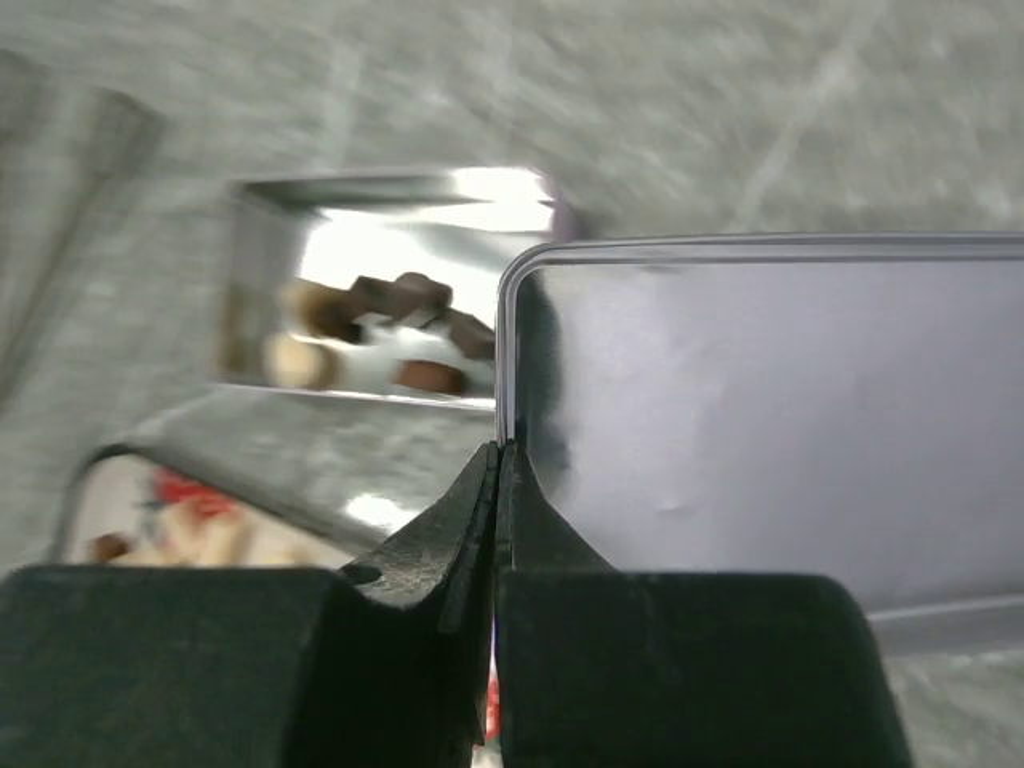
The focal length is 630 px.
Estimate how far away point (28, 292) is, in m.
0.460
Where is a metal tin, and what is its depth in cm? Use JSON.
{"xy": [784, 400], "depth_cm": 15.0}
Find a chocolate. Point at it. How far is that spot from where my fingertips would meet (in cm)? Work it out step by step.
Where the fingertips would meet: pixel (501, 458), depth: about 14.9 cm
Chocolate: pixel (421, 375), depth: about 32.9 cm
Forward = object depth - fingertip depth = 32.9 - 14.9 = 18.0 cm
Right of the fingertips: about -4.8 cm
Down from the fingertips: about -2.1 cm
Total distance = sqrt(forward^2 + right^2 + down^2) = sqrt(18.0^2 + (-4.8)^2 + (-2.1)^2) = 18.7 cm
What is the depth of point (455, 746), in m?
0.076
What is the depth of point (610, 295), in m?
0.137
